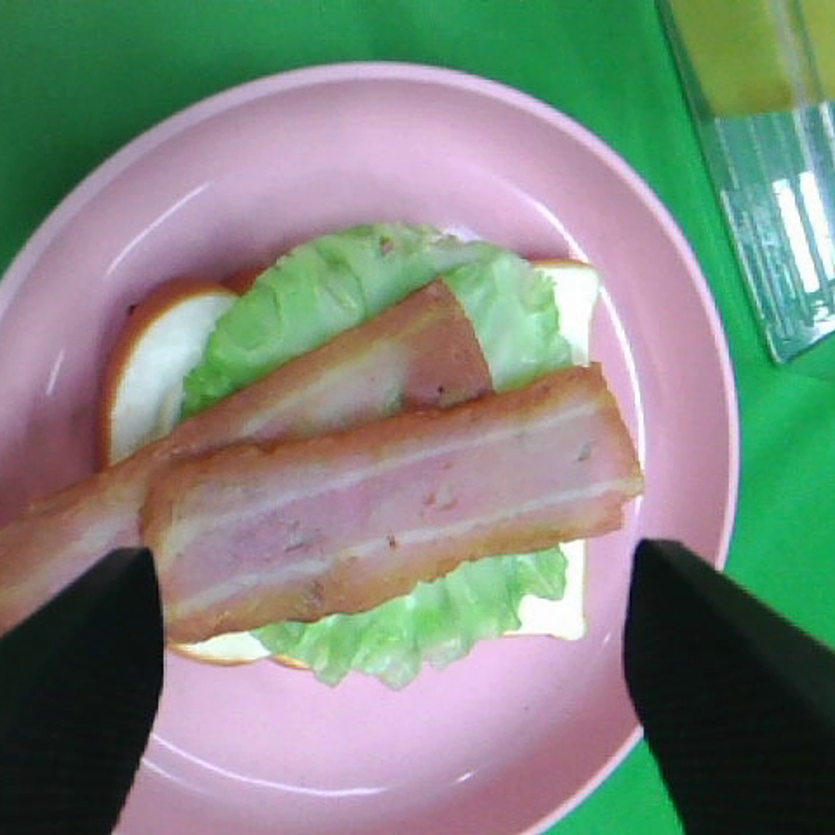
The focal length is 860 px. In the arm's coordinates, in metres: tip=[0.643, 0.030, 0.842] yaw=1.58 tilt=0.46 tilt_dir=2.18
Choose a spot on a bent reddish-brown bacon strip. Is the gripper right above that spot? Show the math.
Bent reddish-brown bacon strip: pixel (312, 529)
Where the gripper would land: (251, 484)
Error right in the picture ≈ 0.014 m
Error up in the picture ≈ -0.012 m
Picture right, in the arm's axes = (cos(yaw), sin(yaw)) = (cos(1.58), sin(1.58)) = (-0.009, 1.000)
Picture up, in the arm's axes = (-sin(yaw), cos(yaw)) = (-1.000, -0.009)
Move = error right * picture right + error up * picture up = 0.014 * (-0.009, 1.000) + (-0.012) * (-1.000, -0.009) = (0.012, 0.014) m
Target = tip + move = (0.643, 0.030) + (0.012, 0.014) = (0.655, 0.044) m
Distance to move = sqrt(0.012^2 + 0.014^2) = 0.018 m
Lined up (within 0.02 m)? 0.018 < 0.02, so yes
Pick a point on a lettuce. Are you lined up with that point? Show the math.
Lettuce: pixel (343, 277)
Where the gripper would land: (251, 484)
Error right in the picture ≈ 0.023 m
Error up in the picture ≈ 0.047 m
Picture right, in the arm's axes = (cos(yaw), sin(yaw)) = (cos(1.58), sin(1.58)) = (-0.009, 1.000)
Picture up, in the arm's axes = (-sin(yaw), cos(yaw)) = (-1.000, -0.009)
Move = error right * picture right + error up * picture up = 0.023 * (-0.009, 1.000) + 0.047 * (-1.000, -0.009) = (-0.047, 0.023) m
Target = tip + move = (0.643, 0.030) + (-0.047, 0.023) = (0.596, 0.053) m
Distance to move = sqrt((-0.047)^2 + 0.023^2) = 0.052 m
Lined up (within 0.02 m)? 0.052 >= 0.02, so no
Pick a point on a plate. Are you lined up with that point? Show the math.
Plate: pixel (501, 740)
Where the gripper would land: (251, 484)
Error right in the picture ≈ 0.081 m
Error up in the picture ≈ -0.087 m
Picture right, in the arm's axes = (cos(yaw), sin(yaw)) = (cos(1.58), sin(1.58)) = (-0.009, 1.000)
Picture up, in the arm's axes = (-sin(yaw), cos(yaw)) = (-1.000, -0.009)
Move = error right * picture right + error up * picture up = 0.081 * (-0.009, 1.000) + (-0.087) * (-1.000, -0.009) = (0.086, 0.082) m
Target = tip + move = (0.643, 0.030) + (0.086, 0.082) = (0.729, 0.112) m
Distance to move = sqrt(0.086^2 + 0.082^2) = 0.119 m
Lined up (within 0.02 m)? 0.119 >= 0.02, so no
